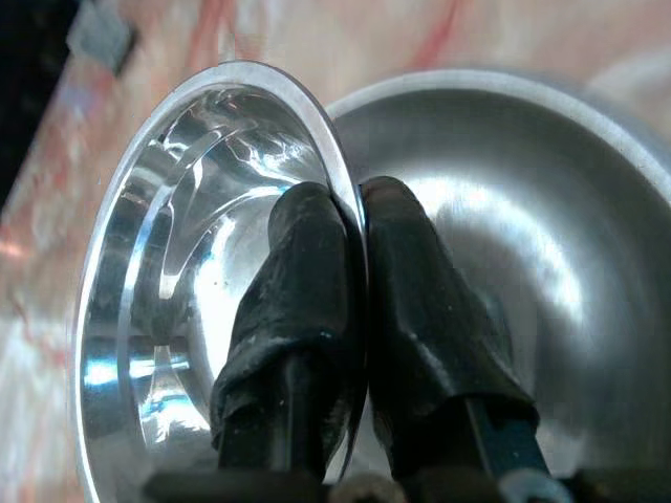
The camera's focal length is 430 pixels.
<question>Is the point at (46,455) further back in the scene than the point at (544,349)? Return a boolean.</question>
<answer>True</answer>
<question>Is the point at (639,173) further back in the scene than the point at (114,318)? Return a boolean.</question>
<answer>False</answer>
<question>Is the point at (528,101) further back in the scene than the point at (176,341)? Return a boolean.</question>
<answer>False</answer>
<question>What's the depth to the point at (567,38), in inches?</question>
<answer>Approximately 5.8 in.</answer>
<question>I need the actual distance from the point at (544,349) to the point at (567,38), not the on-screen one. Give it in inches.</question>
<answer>Approximately 4.3 in.</answer>
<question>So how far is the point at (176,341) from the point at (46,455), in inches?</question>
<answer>Approximately 10.2 in.</answer>
